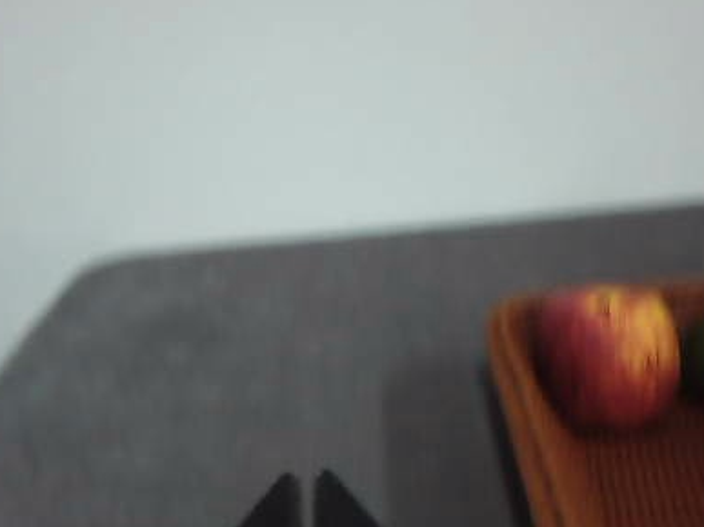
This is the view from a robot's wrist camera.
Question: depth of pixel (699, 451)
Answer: 41.5 cm.

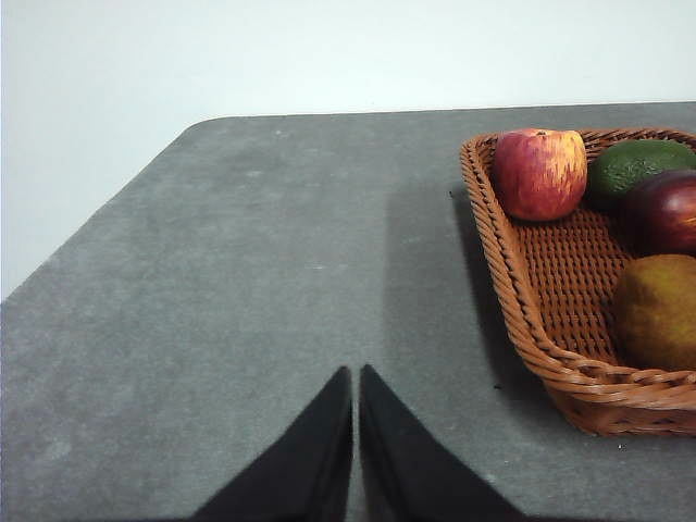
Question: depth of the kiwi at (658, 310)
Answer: 24.7 cm.

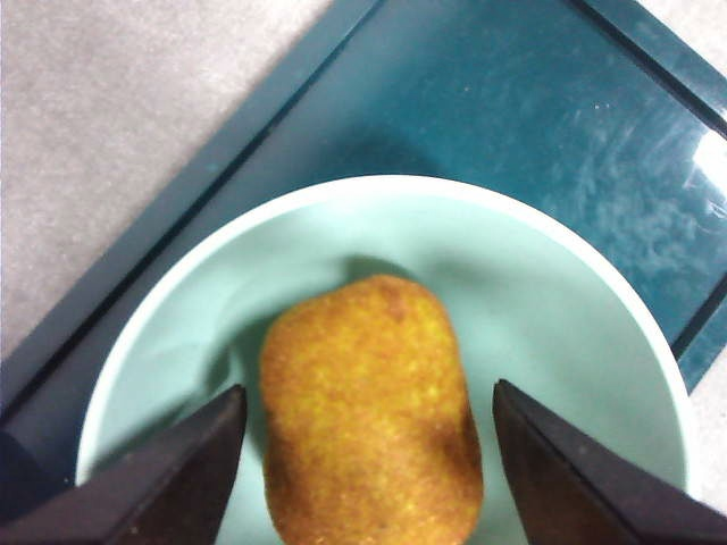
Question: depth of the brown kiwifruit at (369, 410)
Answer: 10.7 cm.

